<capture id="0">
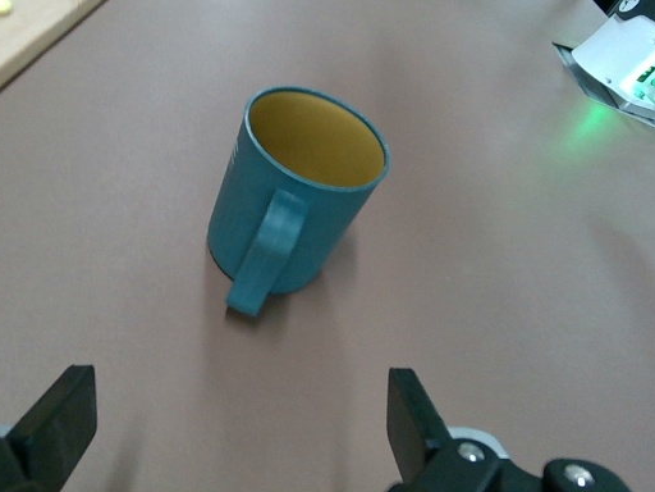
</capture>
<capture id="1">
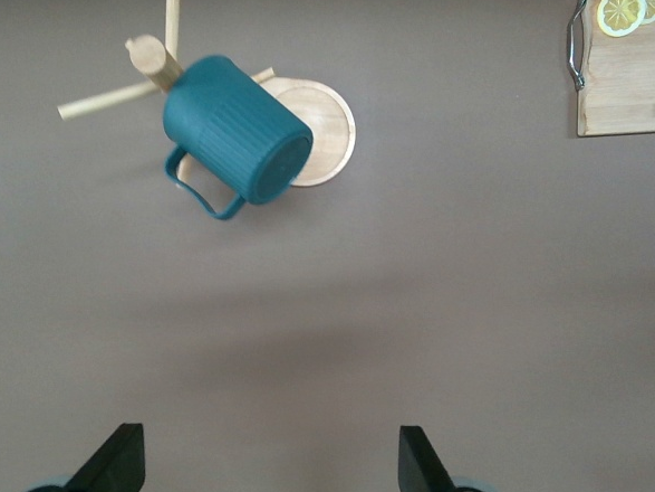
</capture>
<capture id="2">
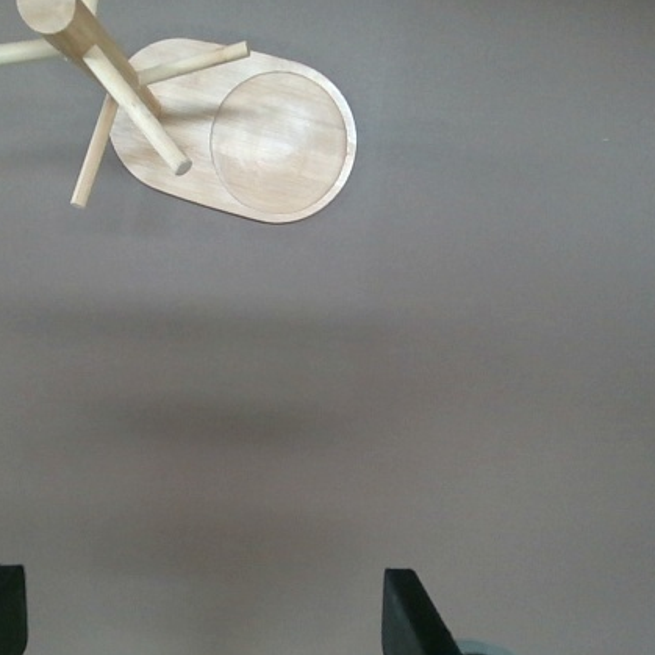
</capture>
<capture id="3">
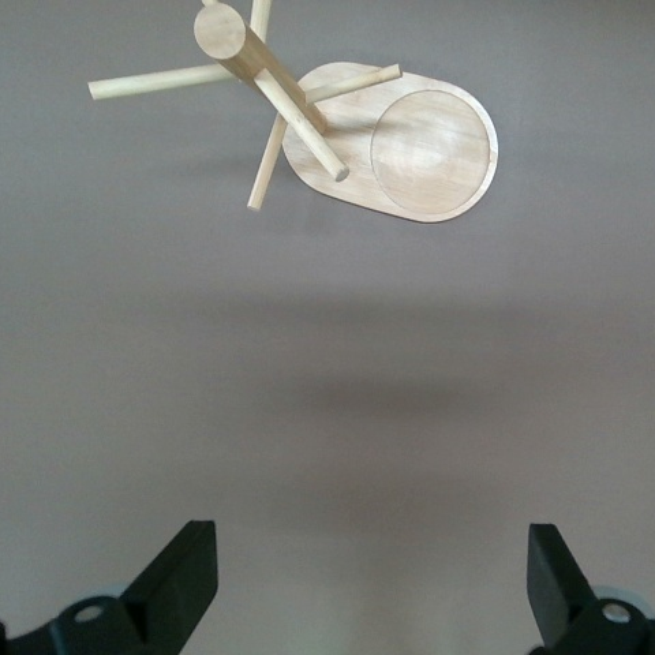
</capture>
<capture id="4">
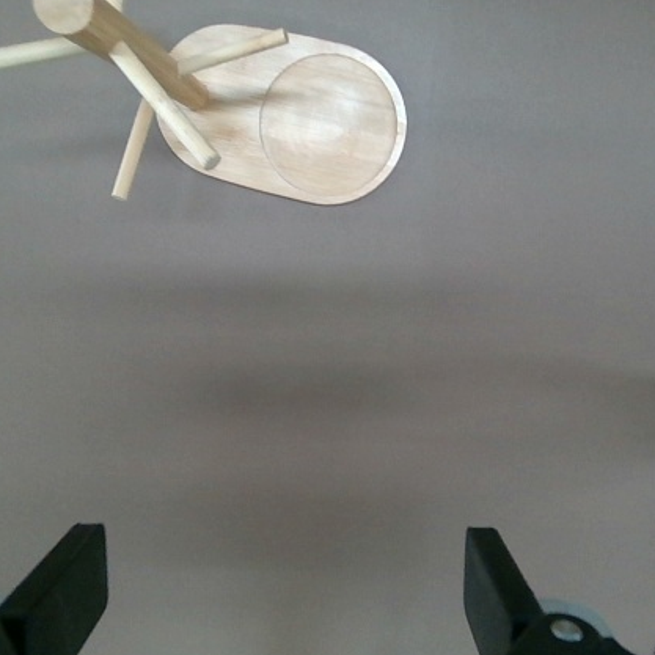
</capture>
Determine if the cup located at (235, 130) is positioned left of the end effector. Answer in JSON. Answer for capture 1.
{"value": true}
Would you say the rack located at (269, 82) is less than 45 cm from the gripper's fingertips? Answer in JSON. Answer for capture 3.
{"value": true}
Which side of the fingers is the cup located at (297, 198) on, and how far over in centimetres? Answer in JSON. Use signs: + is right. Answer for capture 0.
{"right_cm": 2.1}
